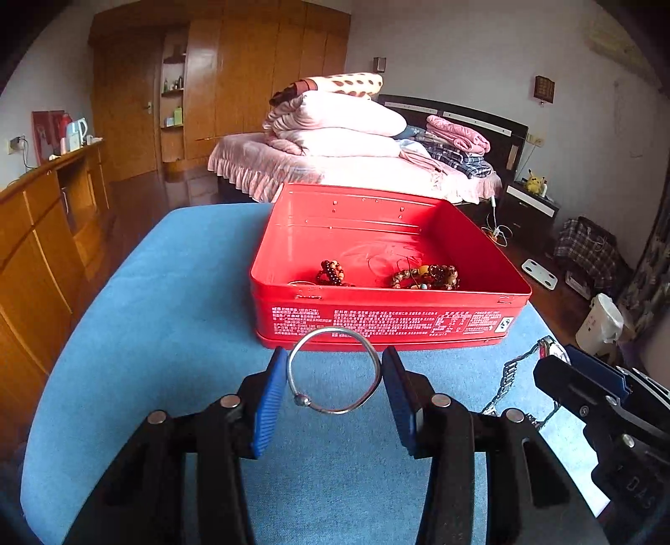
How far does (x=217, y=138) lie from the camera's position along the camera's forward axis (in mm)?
2646

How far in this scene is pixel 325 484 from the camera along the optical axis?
4.92 inches

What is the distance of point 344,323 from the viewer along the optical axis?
189 millimetres

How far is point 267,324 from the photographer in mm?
189

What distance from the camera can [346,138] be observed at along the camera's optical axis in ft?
3.550

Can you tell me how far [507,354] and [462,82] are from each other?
2949mm

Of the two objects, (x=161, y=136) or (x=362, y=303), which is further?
(x=161, y=136)

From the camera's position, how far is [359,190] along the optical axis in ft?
1.149

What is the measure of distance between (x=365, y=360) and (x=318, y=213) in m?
0.242

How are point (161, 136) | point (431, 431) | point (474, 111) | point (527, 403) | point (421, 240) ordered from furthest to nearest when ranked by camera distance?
point (161, 136), point (474, 111), point (421, 240), point (527, 403), point (431, 431)

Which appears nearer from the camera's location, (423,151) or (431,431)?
(431,431)

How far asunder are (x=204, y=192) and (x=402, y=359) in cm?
251.6

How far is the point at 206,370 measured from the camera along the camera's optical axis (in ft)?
0.590

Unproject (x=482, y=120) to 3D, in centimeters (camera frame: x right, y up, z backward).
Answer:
(144.9, 162.6, -183.3)

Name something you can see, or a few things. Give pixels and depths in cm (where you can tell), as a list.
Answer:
- thin silver bangle (335, 332)
- wooden cabinet (38, 235)
- smaller bead string (331, 273)
- watch (549, 346): 10.1 cm
- red tin box (377, 323): 19.1 cm

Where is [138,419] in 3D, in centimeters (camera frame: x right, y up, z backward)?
(-14.7, -10.0, -13.1)

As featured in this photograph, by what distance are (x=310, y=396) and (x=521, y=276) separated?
22.7cm

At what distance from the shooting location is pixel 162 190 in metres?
2.140
